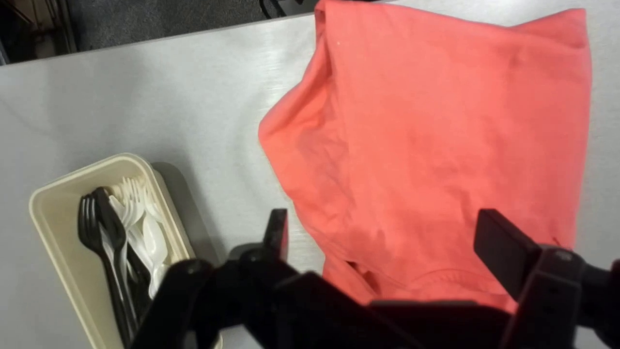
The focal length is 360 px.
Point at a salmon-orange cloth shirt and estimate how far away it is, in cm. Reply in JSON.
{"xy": [450, 150], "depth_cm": 27.1}
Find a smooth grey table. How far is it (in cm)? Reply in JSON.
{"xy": [218, 97], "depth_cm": 34.3}
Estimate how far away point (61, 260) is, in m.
0.370
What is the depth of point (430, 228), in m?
0.294
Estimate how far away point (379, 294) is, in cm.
33.9
